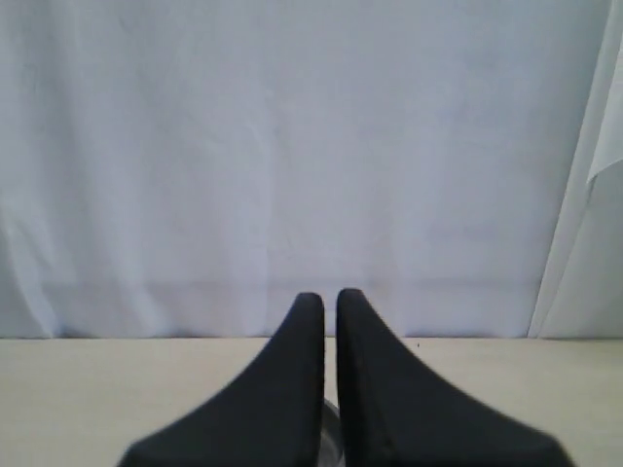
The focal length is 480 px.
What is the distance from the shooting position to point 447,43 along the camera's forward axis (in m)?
0.668

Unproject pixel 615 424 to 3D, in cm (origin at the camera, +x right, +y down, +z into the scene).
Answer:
(42.5, 29.3, 67.2)

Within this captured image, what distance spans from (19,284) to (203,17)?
57.4 cm

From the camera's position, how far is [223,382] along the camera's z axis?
2.550ft

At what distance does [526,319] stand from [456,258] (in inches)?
7.02

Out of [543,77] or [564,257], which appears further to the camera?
[564,257]

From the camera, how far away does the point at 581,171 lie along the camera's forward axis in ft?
2.393

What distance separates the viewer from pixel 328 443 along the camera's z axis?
2.116ft

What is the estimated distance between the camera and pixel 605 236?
0.771 metres

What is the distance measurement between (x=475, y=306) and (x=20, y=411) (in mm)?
749

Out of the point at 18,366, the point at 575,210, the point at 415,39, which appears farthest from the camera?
the point at 18,366

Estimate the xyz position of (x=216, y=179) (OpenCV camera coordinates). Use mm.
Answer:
(-151, -56, 770)

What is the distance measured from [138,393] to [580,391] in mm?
681

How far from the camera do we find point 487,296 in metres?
0.836

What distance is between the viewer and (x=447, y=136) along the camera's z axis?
2.378ft

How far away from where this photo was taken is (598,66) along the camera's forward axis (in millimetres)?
665

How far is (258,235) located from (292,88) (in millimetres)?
253

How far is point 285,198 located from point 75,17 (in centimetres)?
39.3

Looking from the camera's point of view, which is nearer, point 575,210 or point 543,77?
point 543,77

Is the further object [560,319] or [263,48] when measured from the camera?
[560,319]

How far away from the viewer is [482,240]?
0.794 metres

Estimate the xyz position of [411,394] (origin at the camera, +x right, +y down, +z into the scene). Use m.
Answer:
(0.014, 0.026, 0.069)

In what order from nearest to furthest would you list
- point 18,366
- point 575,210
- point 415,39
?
point 415,39 < point 575,210 < point 18,366
